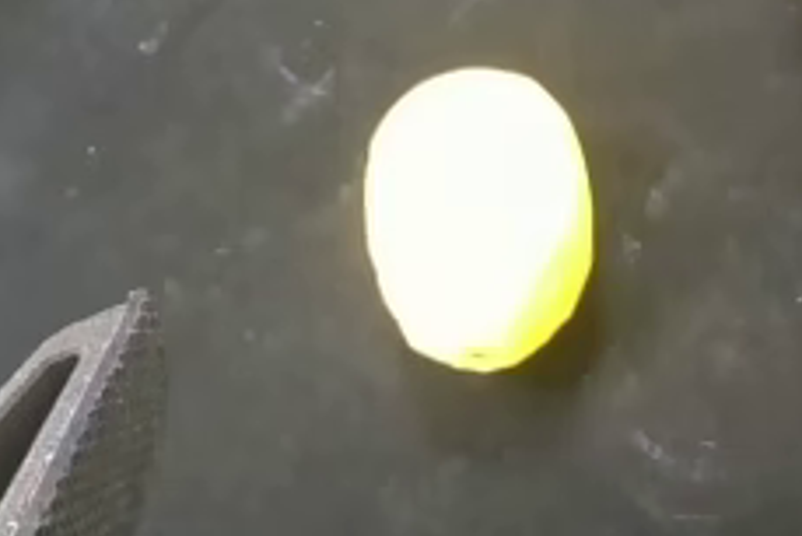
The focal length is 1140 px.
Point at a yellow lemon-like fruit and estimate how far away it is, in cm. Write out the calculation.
Location: (481, 197)
Opposite edges: (478, 71), (478, 369)
Size in the image = 369 - 71 = 298 px
Actual size ≈ 8.2 cm
Depth = focal length × actual size / size in the image = 1140 × 8.2 / 298 = 31.4 cm
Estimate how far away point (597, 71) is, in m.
0.351
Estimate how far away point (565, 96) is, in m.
0.351
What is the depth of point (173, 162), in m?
0.369
